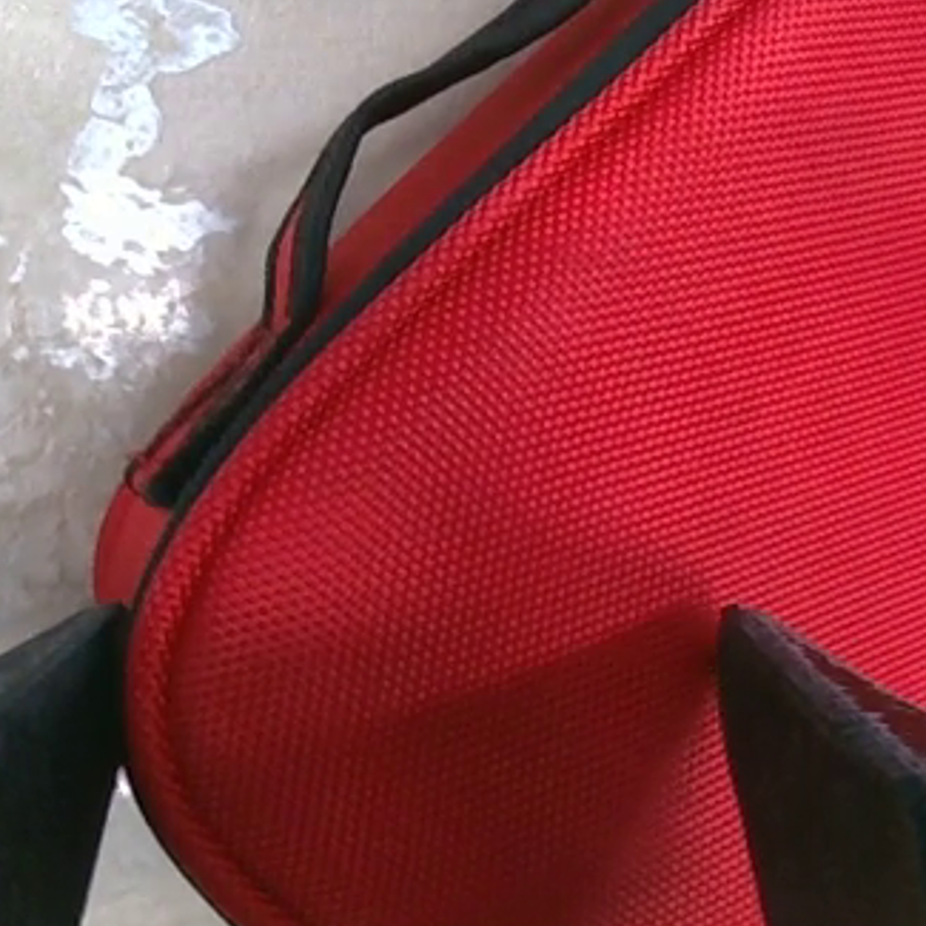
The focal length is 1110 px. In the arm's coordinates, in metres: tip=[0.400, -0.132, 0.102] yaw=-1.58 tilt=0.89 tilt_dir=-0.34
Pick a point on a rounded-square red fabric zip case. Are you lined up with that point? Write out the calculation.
Rounded-square red fabric zip case: at (893, 280)
Where the gripper would land if lowered straight down: (421, 631)
Gap right in the picture ≈ 0.070 m
Gap up in the picture ≈ 0.049 m
Picture right, in the arm's axes = (cos(yaw), sin(yaw)) = (cos(-1.58), sin(-1.58)) = (-0.009, -1.000)
Picture up, in the arm's axes = (-sin(yaw), cos(yaw)) = (1.000, -0.009)
Move = gap right × picture right + gap up × picture up = 0.070 × (-0.009, -1.000) + 0.049 × (1.000, -0.009) = (0.048, -0.070) m
Goal = tip + move = (0.400, -0.132) + (0.048, -0.070) = (0.448, -0.202) m
Distance to move = √(0.048² + (-0.070)²) = 0.085 m
Lined up (within 0.02 m)? 0.085 ≥ 0.02, so no
